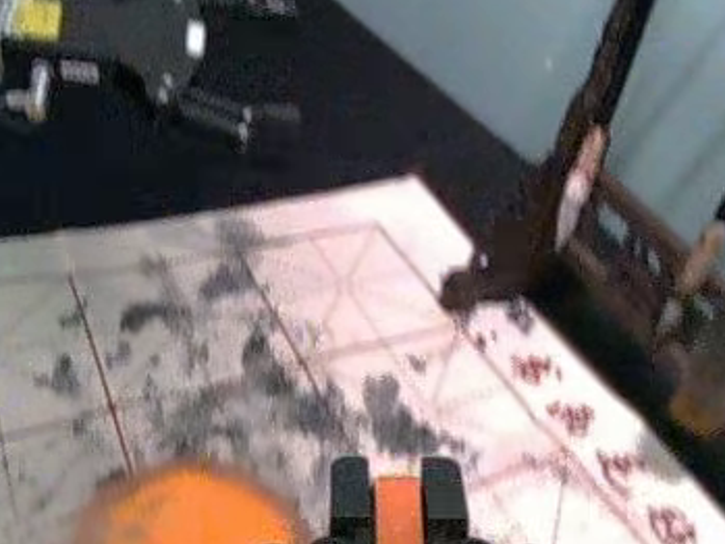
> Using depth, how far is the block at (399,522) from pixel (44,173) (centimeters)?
44.3 cm
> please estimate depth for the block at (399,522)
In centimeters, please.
15.1 cm
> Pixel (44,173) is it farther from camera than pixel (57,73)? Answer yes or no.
yes
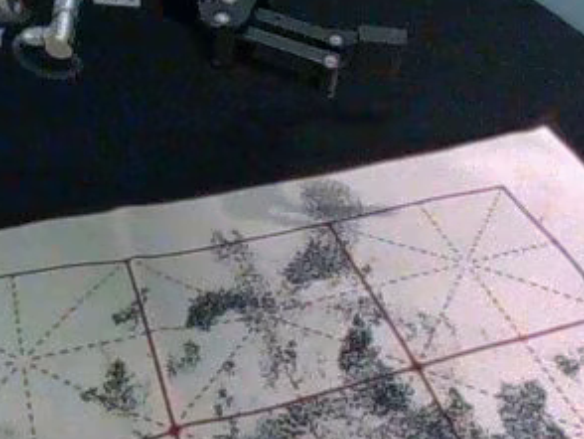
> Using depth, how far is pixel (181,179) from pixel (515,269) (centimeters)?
17.5 cm
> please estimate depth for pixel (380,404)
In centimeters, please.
29.6 cm
